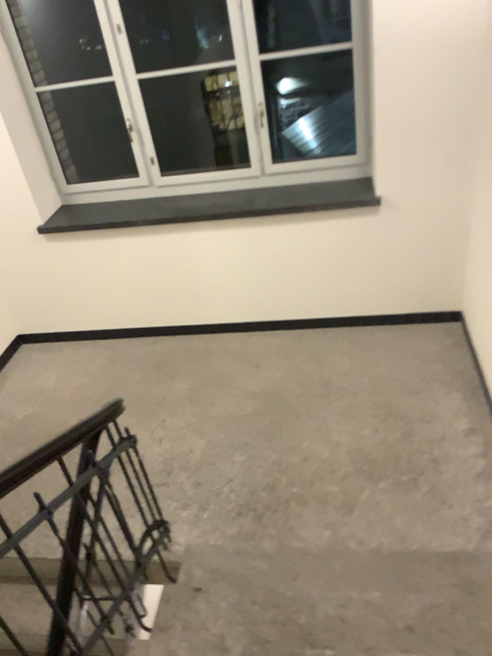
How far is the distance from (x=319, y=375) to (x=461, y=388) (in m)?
0.86

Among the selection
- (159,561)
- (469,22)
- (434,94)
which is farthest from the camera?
(434,94)

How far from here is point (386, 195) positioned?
3555 mm

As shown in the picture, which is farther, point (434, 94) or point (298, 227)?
point (298, 227)

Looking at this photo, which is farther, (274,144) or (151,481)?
(274,144)

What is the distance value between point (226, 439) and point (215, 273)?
1.29 meters

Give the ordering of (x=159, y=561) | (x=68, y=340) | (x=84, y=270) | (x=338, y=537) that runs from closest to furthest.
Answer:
(x=159, y=561) → (x=338, y=537) → (x=84, y=270) → (x=68, y=340)

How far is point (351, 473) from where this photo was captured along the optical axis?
2992 millimetres

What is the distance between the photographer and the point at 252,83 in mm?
3593

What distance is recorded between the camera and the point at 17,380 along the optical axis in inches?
162

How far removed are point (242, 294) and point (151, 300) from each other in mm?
706

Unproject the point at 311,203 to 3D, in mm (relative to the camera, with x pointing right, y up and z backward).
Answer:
(431, 814, -3682)

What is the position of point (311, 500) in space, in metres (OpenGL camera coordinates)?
(0.34, -0.88, -2.88)

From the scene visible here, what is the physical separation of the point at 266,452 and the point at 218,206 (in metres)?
1.67

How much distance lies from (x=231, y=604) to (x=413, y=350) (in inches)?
84.3

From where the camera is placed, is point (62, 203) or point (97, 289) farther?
point (97, 289)

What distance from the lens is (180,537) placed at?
2734 mm

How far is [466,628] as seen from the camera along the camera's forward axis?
6.38 feet

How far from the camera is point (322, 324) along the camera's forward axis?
162 inches

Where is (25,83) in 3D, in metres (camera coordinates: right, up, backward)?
(-1.42, 1.58, -3.63)

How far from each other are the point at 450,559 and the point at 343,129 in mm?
2636

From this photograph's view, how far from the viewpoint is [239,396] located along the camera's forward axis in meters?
3.63

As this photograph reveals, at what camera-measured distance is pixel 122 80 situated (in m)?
3.61
